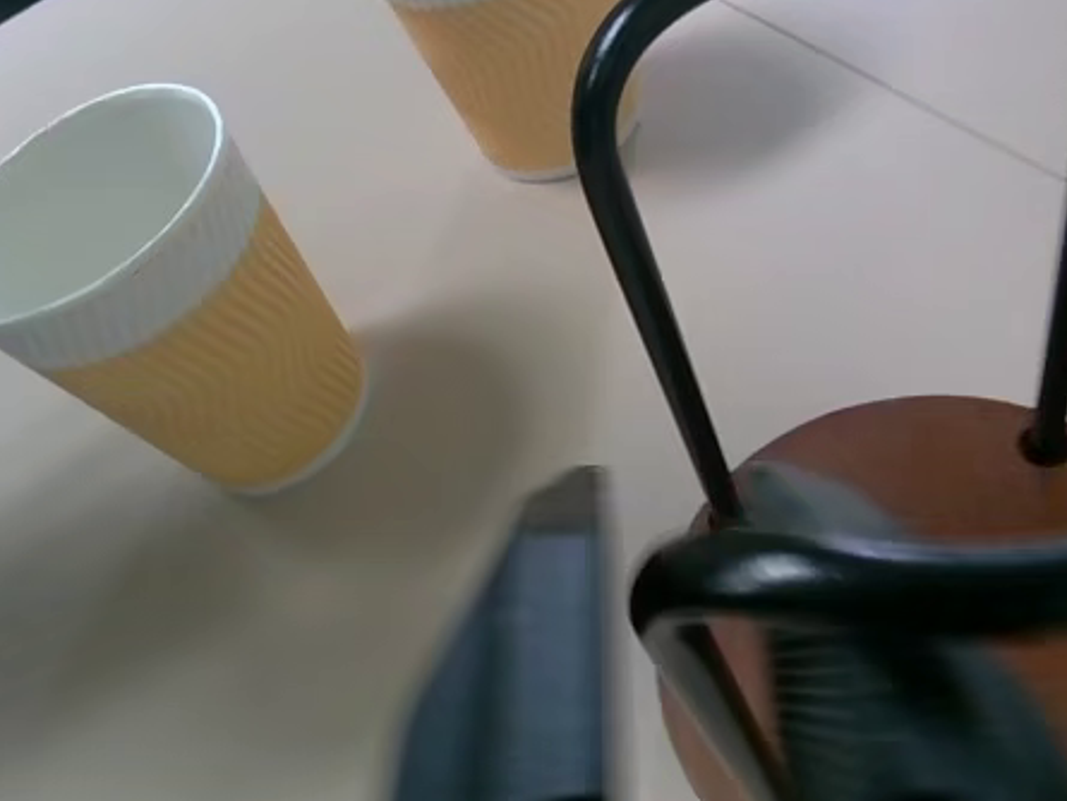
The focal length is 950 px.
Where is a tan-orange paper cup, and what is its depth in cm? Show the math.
Position in the image: (214, 358)
Edges: (3, 163), (365, 384)
Span in the image = sqrt((365 - 3)^2 + (384 - 163)^2) = 424 px
Actual span ≈ 10.7 cm
Distance = focal length * actual span / span in the image = 950 * 10.7 / 424 = 24.0 cm
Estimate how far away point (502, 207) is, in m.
0.30
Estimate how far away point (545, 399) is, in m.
0.25
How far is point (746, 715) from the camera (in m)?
0.10
